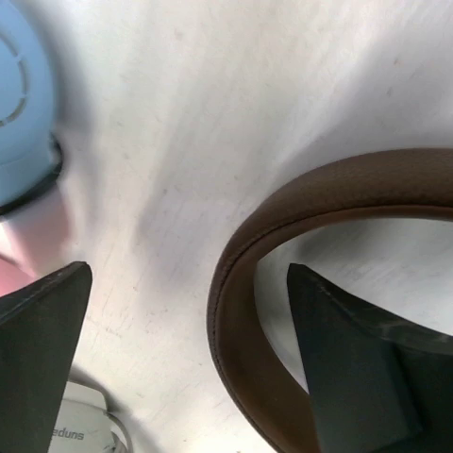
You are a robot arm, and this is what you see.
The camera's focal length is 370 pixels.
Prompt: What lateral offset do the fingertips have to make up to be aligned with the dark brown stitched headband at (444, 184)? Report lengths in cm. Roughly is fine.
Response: Right by 6 cm

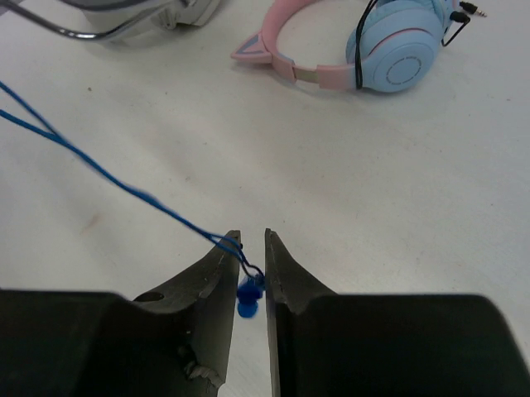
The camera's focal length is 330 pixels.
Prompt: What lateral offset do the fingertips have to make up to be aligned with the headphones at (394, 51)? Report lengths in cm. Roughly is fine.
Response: Right by 12 cm

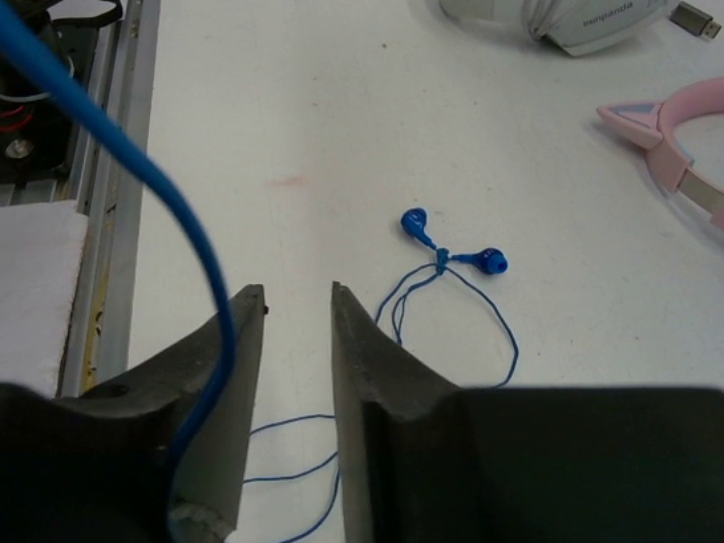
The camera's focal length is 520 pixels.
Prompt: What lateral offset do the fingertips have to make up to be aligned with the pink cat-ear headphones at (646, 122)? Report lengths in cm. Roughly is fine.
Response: Right by 24 cm

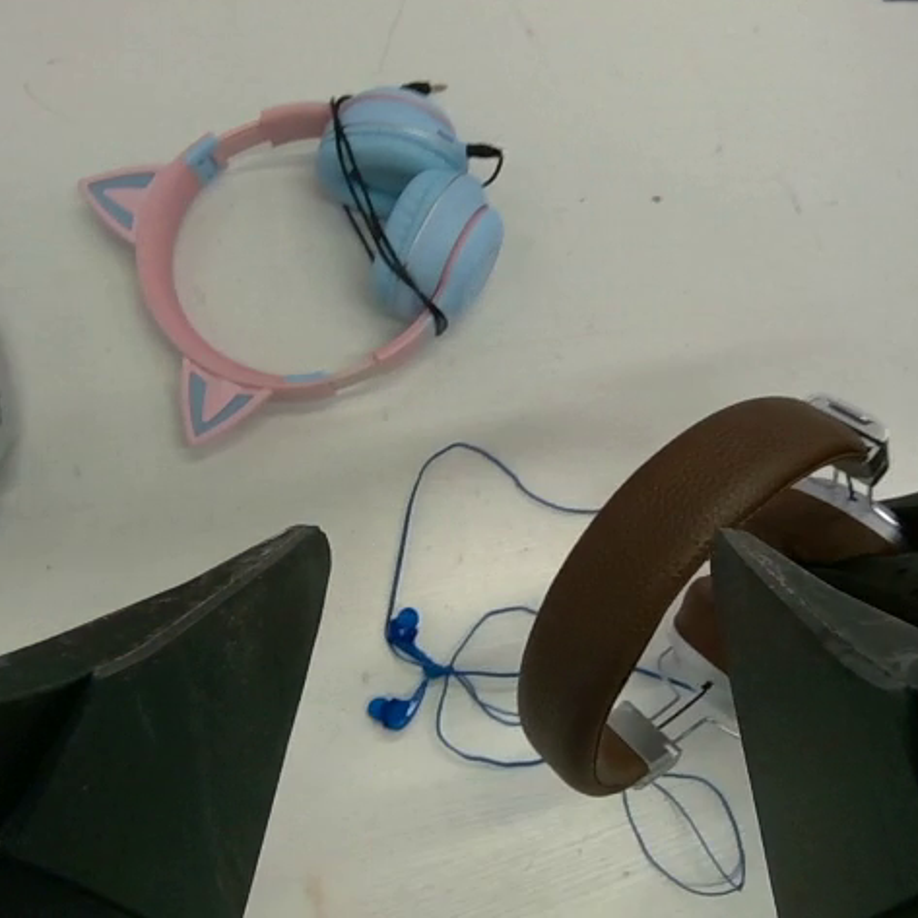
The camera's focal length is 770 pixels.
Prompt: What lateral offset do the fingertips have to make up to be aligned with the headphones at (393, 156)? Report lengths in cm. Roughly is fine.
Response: Left by 8 cm

